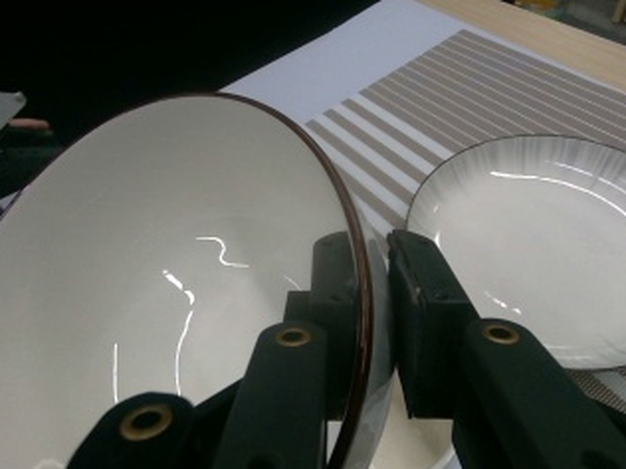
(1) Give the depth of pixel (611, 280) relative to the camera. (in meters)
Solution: It's 0.269 m away.
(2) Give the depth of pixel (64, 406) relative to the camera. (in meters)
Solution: It's 0.152 m away.
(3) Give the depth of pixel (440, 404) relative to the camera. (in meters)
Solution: It's 0.075 m away.
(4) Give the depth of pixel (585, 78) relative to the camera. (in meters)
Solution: It's 0.390 m away.
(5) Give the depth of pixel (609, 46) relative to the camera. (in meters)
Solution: It's 0.443 m away.
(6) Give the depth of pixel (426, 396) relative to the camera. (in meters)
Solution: It's 0.075 m away.
